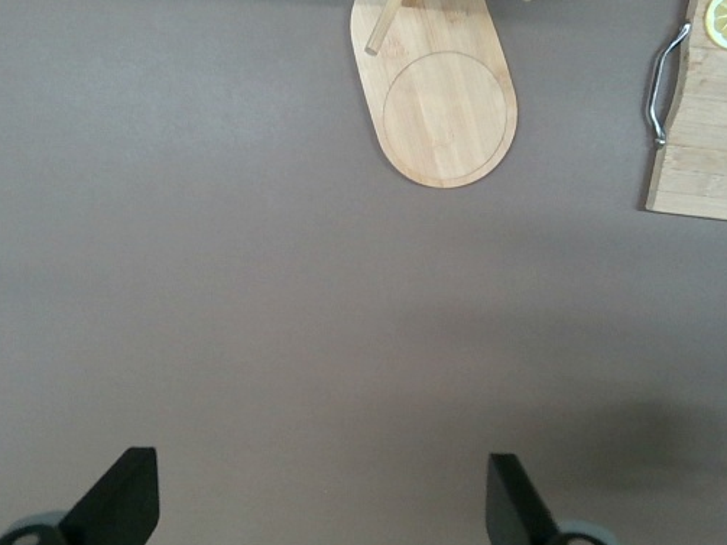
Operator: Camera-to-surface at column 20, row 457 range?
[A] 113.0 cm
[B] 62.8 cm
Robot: B
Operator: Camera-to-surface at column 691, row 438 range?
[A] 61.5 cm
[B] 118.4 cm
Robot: A
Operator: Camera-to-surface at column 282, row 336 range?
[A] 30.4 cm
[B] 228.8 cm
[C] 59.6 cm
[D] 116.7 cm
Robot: C
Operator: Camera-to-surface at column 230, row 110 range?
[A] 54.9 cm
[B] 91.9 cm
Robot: A
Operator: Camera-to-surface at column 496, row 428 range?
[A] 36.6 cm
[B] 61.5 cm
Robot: B
